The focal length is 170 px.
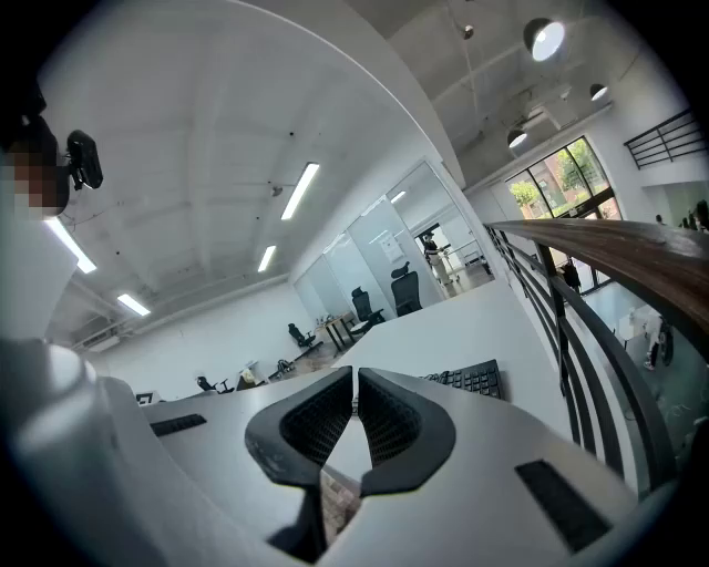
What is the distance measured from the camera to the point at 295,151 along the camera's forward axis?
2314 mm

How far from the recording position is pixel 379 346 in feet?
2.95

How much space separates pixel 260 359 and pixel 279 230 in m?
3.71

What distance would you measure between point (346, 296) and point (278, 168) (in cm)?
309.6

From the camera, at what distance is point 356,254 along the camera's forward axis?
3.52 metres

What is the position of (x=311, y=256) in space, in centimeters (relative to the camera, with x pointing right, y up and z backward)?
(-121.5, 83.8, -447.4)

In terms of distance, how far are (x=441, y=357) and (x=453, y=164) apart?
9.900ft

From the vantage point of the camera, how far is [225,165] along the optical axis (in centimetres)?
184.1

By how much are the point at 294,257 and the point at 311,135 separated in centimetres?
350.6

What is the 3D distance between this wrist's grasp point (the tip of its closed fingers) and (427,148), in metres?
3.02

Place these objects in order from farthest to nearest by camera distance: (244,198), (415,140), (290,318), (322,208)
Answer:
(290,318), (322,208), (244,198), (415,140)

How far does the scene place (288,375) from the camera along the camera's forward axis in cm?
388.6

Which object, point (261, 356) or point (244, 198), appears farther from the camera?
point (261, 356)

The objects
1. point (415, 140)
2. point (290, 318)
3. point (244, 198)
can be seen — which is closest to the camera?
point (415, 140)

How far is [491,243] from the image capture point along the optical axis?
74.50 inches

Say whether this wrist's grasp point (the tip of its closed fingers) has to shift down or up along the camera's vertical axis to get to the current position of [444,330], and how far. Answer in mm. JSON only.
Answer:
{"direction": "down", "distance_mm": 130}

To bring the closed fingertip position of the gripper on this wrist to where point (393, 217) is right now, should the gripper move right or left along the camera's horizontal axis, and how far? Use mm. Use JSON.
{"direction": "right", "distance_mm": 659}

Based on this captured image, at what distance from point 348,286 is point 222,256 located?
138.46 inches

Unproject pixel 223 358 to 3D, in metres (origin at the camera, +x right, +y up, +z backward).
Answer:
(-3.609, -1.943, -3.644)

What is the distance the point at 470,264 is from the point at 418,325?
4.54 metres

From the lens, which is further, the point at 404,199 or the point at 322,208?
the point at 322,208

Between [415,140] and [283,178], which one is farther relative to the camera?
[283,178]

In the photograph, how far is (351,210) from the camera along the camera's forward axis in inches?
127.07

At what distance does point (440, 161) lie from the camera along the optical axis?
193.7 centimetres

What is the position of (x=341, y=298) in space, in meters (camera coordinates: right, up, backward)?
(-0.367, -0.300, -4.272)

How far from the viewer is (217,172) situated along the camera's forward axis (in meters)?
1.85

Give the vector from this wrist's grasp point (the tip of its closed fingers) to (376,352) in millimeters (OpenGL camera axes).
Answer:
(111, -290, -727)
